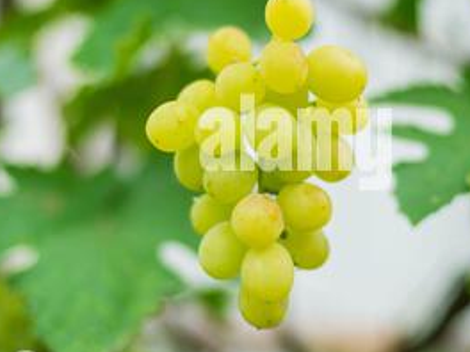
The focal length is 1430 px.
Q1. Looking at this photo, what's the depth of the green grape leaf located at column 73, row 253? Answer in a sentence.
A1. By my estimate, the green grape leaf located at column 73, row 253 is 27.8 inches from the camera.

Q2. What distance separates the single green grape located at column 273, row 134 from the camera? Answer in a sentence.
A2. The single green grape located at column 273, row 134 is at a depth of 21.0 inches.

Q3. I'd like the distance from the camera to the bunch of green grapes. Answer in a sentence.
A3. The bunch of green grapes sits 21.0 inches from the camera.

Q4. Tell me the distance from the viewpoint to the spot at pixel column 287, row 57. Answer in a sentence.
A4. The distance between the lens and the spot at pixel column 287, row 57 is 20.8 inches.

